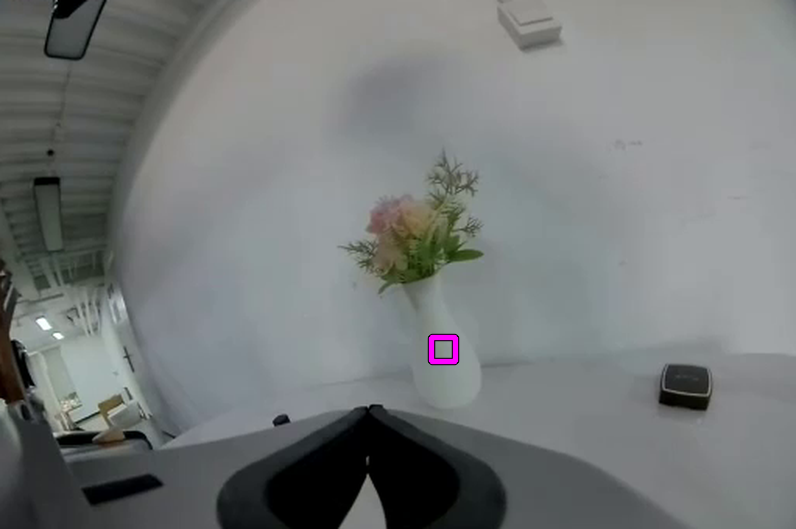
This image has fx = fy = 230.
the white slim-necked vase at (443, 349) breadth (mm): 81
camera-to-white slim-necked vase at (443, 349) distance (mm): 307
